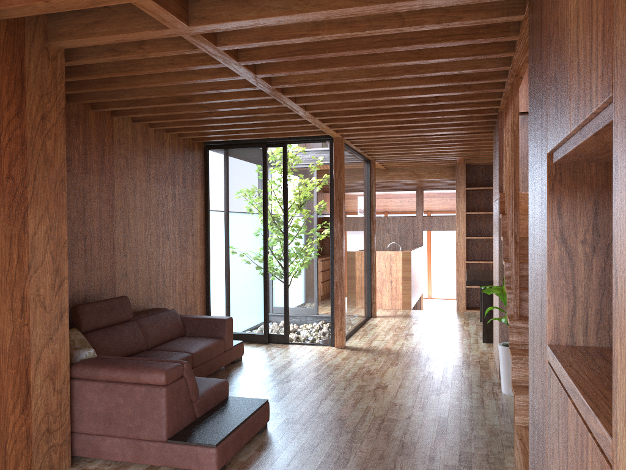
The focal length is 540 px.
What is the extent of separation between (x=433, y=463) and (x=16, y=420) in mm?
2172

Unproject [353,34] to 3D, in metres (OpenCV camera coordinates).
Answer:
(0.16, -1.03, 2.75)

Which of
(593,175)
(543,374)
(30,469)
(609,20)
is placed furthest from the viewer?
(30,469)

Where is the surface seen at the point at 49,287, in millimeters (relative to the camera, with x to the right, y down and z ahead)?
(-1430, 262, 2849)

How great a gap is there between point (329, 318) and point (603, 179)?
654 centimetres

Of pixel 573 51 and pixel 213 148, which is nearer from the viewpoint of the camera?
pixel 573 51

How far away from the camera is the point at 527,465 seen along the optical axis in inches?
102

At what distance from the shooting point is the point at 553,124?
168 cm

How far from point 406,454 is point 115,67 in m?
2.95

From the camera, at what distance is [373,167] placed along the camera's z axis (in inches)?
311

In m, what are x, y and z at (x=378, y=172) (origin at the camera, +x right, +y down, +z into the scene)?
(0.96, -1.10, 9.15)

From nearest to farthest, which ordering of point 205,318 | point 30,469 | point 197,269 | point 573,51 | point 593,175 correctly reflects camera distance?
1. point 573,51
2. point 593,175
3. point 30,469
4. point 205,318
5. point 197,269

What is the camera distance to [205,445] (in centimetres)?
284

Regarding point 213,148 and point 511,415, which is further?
point 213,148

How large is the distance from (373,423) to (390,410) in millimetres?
292

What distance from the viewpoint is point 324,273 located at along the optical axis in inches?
387

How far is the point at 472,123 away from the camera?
527 centimetres

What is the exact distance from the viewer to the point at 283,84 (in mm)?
3714

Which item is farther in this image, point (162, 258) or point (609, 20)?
point (162, 258)

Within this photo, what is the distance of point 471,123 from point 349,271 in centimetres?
232

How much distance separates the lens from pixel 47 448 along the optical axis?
2.83m

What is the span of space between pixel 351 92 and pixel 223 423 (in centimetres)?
254

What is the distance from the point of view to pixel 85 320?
3992 mm
